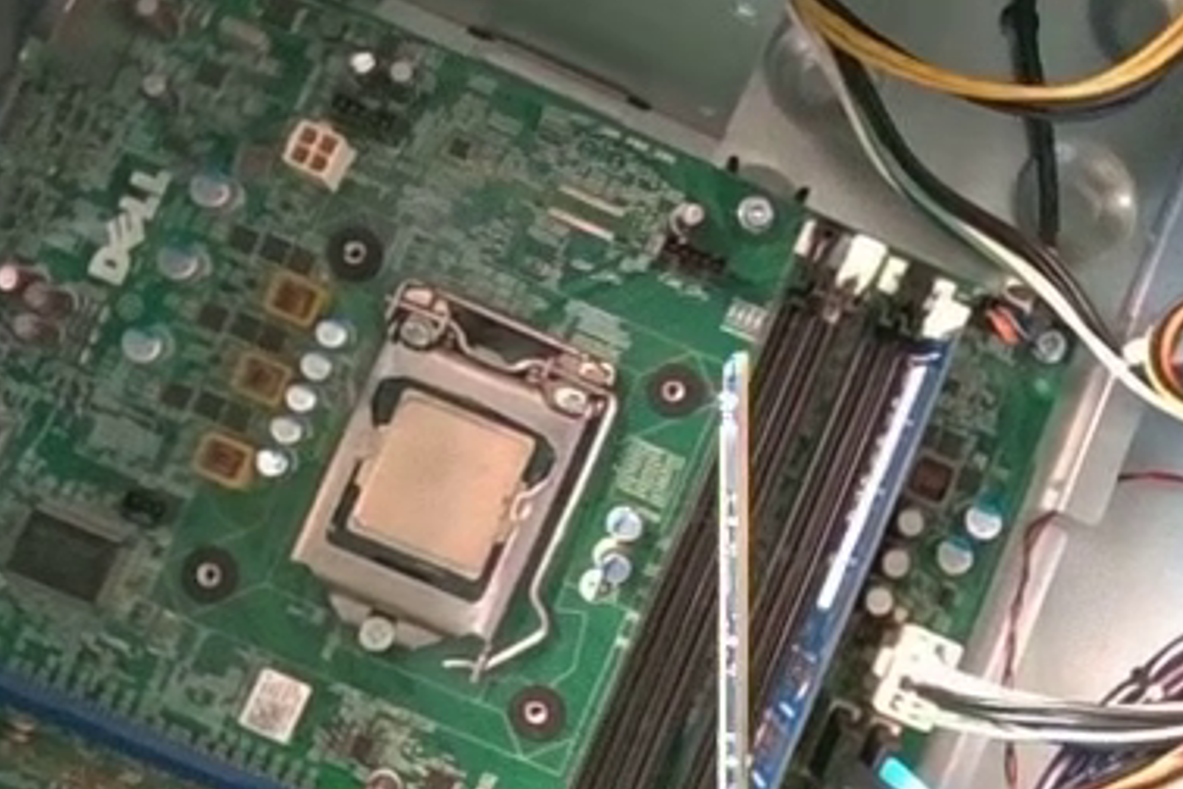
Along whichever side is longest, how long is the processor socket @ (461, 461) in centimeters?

6.8 centimetres.

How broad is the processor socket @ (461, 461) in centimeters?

4.8 centimetres.

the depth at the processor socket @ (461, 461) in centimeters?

26.4 centimetres.

